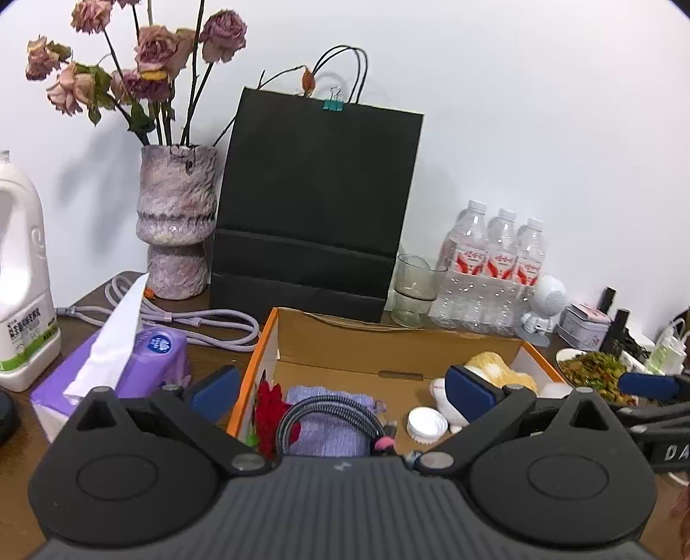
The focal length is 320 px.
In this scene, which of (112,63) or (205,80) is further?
(112,63)

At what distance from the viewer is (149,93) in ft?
0.930

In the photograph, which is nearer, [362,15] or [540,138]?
[362,15]

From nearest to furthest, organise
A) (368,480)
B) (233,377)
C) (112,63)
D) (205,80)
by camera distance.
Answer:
1. (368,480)
2. (233,377)
3. (205,80)
4. (112,63)

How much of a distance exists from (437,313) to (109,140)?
0.725 m

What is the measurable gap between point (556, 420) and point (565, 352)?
519mm

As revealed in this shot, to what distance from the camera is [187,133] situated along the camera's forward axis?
1.206ft

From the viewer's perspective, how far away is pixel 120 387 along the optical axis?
18.2 cm

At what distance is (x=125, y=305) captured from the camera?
0.219 meters

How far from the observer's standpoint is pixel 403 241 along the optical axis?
0.555 meters

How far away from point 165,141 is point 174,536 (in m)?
0.512

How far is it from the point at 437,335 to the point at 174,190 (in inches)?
15.73

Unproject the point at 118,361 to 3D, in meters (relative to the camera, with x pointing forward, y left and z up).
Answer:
(0.186, 0.162, -0.052)

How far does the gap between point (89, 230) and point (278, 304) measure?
48.0 centimetres

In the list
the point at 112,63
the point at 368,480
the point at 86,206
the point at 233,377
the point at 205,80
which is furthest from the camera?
the point at 86,206

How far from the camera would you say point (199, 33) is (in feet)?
0.858

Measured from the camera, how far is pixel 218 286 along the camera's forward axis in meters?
0.437

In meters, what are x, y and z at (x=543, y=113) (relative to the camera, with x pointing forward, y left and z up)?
(0.455, -0.376, 0.332)

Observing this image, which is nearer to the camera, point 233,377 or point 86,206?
point 233,377

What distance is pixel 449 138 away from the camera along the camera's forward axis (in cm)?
48.3

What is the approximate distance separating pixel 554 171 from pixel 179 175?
648 mm

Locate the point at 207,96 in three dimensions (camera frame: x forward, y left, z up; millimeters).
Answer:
(446, 234, 331)

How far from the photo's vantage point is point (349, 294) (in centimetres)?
45.7
